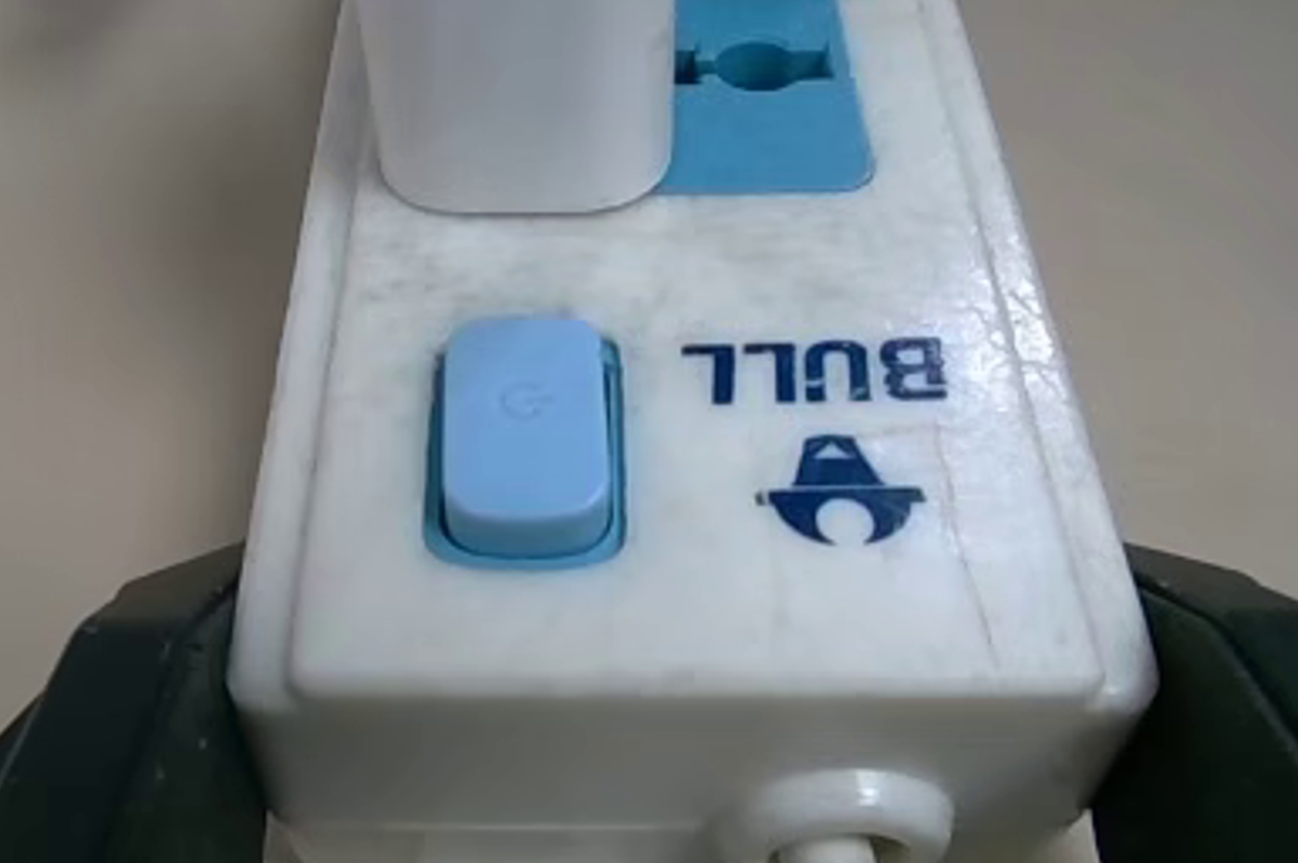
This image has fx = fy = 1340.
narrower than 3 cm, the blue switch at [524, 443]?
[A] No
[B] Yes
B

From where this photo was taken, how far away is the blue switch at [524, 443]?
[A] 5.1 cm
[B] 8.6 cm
B

